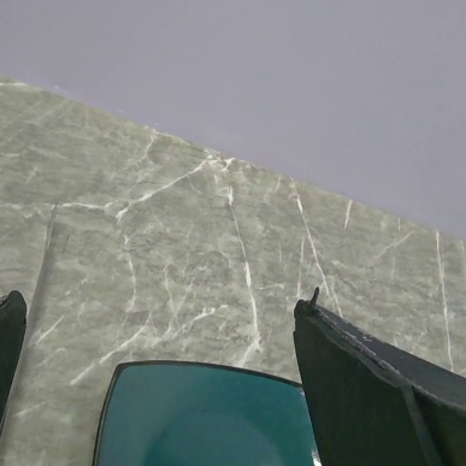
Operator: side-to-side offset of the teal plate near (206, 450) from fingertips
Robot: 0.027 metres right
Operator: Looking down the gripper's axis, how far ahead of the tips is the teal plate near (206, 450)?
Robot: approximately 0.026 metres
